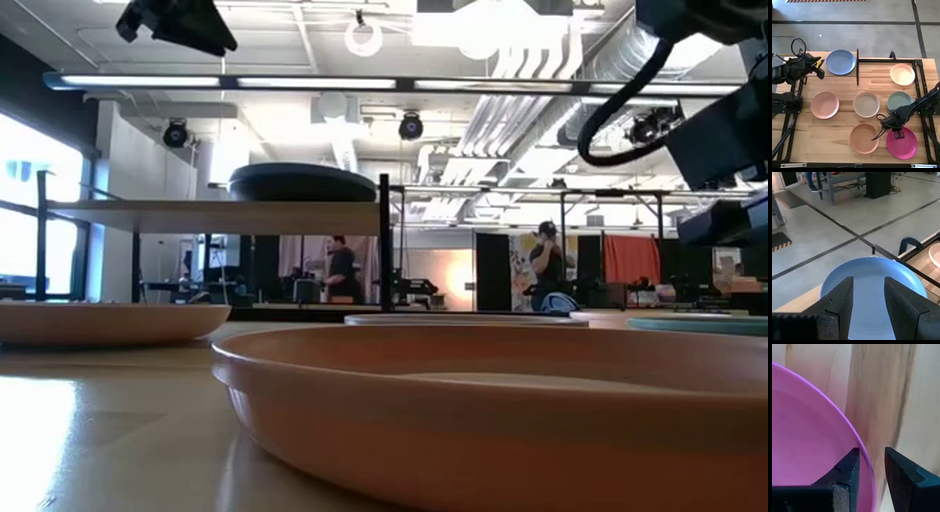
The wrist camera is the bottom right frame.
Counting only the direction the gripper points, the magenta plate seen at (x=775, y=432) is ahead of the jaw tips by 2.1 centimetres.
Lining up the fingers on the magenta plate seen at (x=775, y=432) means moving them 8.0 centimetres left and 0.8 centimetres up.
